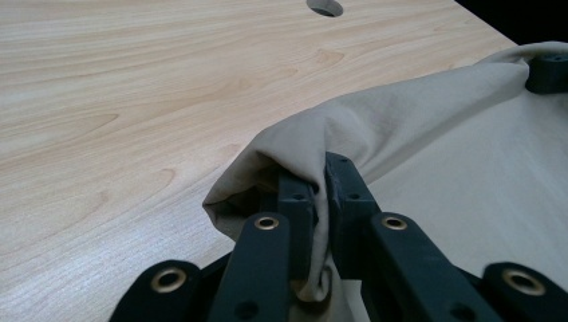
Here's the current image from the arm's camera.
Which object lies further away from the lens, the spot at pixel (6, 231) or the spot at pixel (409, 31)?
The spot at pixel (409, 31)

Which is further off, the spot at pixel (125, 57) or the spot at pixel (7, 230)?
The spot at pixel (125, 57)

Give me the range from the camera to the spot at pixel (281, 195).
3.3 inches

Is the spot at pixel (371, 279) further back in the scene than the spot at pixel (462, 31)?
No

